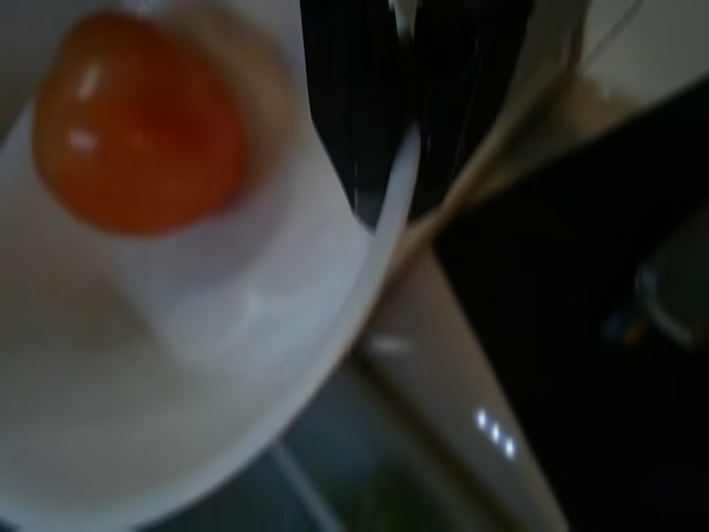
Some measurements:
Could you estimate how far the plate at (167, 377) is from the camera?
~0.134 meters.

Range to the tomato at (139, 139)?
~0.111 meters.

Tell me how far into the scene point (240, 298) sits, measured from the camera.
~0.136 meters.

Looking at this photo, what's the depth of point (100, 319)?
~0.149 meters.

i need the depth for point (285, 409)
~0.078 meters.

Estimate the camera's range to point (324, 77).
~0.067 meters.

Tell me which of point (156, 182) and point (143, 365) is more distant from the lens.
Point (143, 365).

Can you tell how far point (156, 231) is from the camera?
~0.130 meters.

